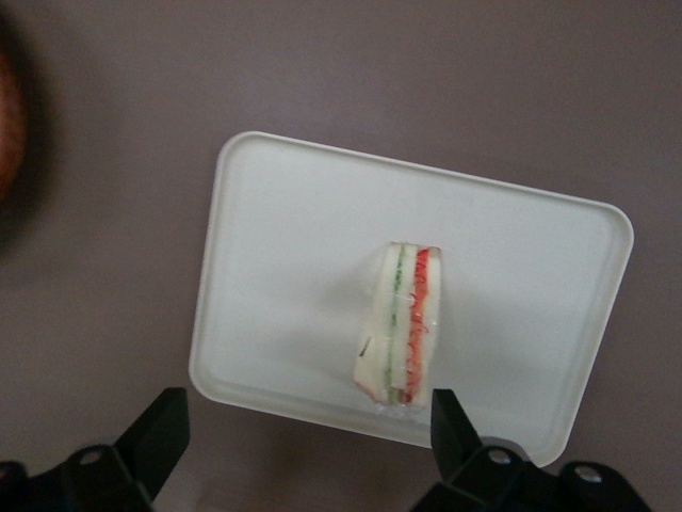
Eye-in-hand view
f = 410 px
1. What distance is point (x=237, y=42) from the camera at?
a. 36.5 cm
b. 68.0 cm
a.
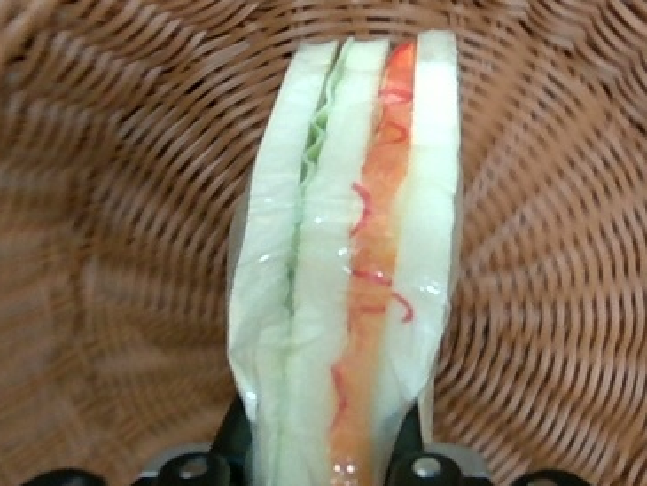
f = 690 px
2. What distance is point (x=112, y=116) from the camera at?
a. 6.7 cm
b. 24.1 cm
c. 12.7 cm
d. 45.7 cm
b.
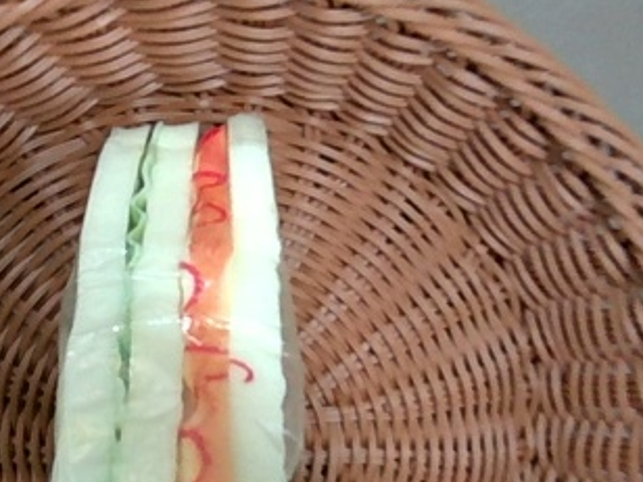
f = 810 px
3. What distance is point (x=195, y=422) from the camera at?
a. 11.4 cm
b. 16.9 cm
b.
